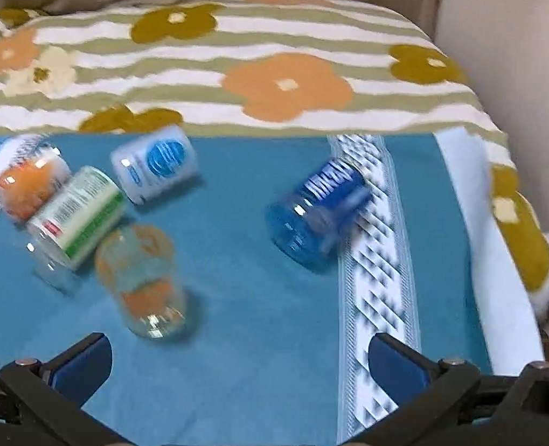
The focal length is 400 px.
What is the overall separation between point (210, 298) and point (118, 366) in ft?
0.326

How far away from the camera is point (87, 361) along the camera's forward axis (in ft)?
0.344

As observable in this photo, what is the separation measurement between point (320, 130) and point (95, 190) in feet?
1.721

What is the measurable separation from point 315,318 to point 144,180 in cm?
20.5

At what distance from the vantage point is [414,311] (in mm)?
340

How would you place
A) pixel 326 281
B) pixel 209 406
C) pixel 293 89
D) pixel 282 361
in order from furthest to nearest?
pixel 293 89, pixel 326 281, pixel 282 361, pixel 209 406

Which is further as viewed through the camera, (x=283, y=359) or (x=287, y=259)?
(x=287, y=259)

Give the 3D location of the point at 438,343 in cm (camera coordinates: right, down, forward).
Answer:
(14.5, 10.3, 31.9)

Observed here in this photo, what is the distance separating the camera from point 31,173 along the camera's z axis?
36.3cm

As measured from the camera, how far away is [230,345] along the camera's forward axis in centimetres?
31.7

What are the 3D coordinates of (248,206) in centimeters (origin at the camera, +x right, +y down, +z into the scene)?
(-2.7, -1.7, 40.9)

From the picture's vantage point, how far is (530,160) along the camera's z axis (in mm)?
842

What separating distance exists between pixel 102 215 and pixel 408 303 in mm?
291

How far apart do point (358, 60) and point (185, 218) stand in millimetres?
754

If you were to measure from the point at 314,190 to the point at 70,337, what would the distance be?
0.250 meters

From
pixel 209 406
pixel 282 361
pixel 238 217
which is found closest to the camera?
pixel 209 406

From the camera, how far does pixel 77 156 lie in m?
0.458

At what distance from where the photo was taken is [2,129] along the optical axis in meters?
0.791

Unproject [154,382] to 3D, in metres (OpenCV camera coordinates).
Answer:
(-0.094, 0.127, 0.292)

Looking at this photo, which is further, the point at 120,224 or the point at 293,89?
the point at 293,89

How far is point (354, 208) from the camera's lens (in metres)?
0.354

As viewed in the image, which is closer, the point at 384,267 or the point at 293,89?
the point at 384,267

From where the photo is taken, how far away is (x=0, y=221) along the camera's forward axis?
38.6cm
